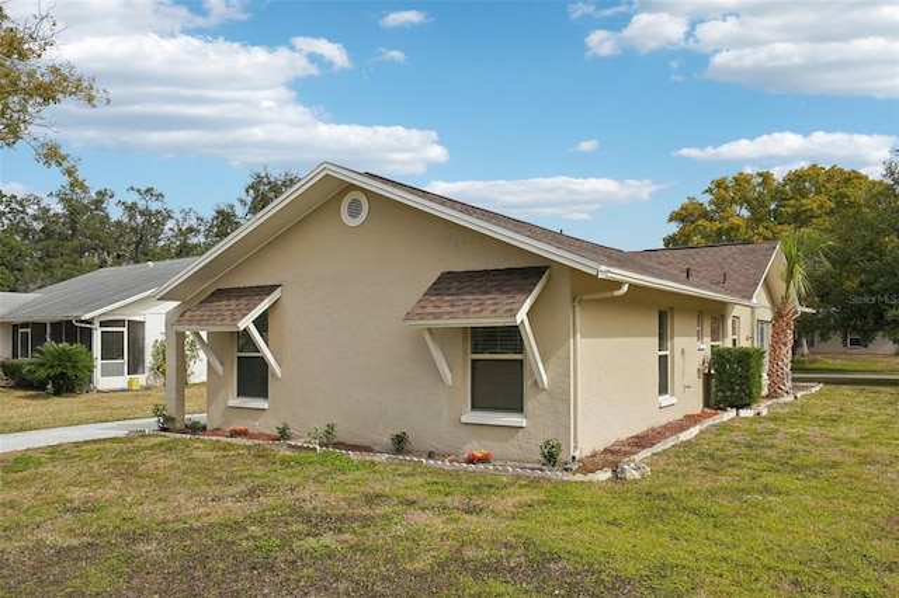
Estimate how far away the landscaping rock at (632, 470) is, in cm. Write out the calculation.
Opposite edges: (614, 470), (650, 470)
Physical size ≈ 41.8 cm
Apparent size = 650 − 614 = 36 px
Focal length ≈ 730 px
Depth = focal length × physical size / apparent size = 730 × 41.8 / 36 = 847.6 cm
